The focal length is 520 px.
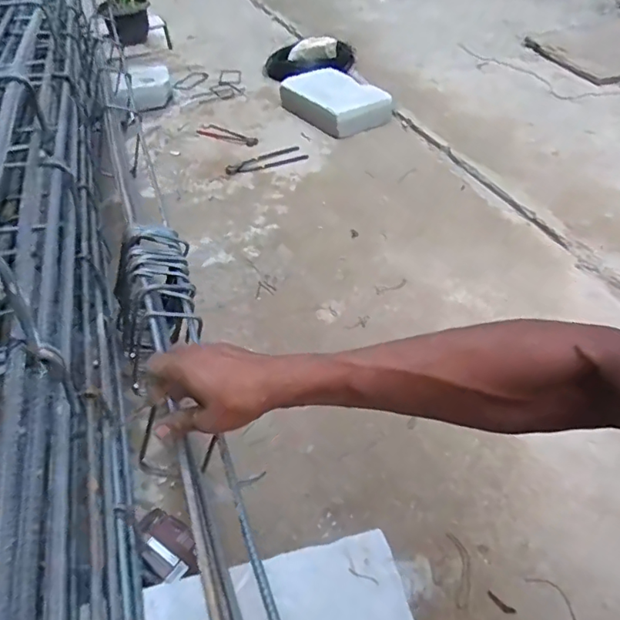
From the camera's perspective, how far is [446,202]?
3.654 feet

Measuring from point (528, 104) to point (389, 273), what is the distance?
87.0 centimetres

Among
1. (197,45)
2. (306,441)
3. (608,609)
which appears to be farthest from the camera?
(197,45)

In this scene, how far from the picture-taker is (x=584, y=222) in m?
1.016

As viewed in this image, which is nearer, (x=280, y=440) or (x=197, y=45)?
(x=280, y=440)

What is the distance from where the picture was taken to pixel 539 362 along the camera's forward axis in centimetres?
33.7

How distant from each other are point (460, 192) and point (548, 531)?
74.7 cm

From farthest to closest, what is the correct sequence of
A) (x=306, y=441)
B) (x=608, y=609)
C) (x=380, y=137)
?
(x=380, y=137) → (x=306, y=441) → (x=608, y=609)

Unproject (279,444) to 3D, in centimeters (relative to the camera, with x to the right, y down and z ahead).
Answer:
(-4.2, 18.4, 71.0)

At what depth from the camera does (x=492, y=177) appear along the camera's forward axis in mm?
1188

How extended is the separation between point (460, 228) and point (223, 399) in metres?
0.787

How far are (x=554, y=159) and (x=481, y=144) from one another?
175 mm

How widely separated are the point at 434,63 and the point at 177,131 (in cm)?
82.5

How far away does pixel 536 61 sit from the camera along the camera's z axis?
1589mm

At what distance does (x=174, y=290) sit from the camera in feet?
2.121

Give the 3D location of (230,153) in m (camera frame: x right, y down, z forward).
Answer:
(-0.208, -0.410, 1.354)

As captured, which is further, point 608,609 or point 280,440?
point 280,440

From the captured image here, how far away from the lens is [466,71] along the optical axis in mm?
1594

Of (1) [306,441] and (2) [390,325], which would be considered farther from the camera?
(2) [390,325]

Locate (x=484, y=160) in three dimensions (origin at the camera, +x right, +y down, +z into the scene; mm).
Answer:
(424, -362, 1250)

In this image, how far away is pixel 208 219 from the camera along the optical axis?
1127mm

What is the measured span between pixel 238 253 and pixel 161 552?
585mm

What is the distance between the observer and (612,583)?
1.810ft
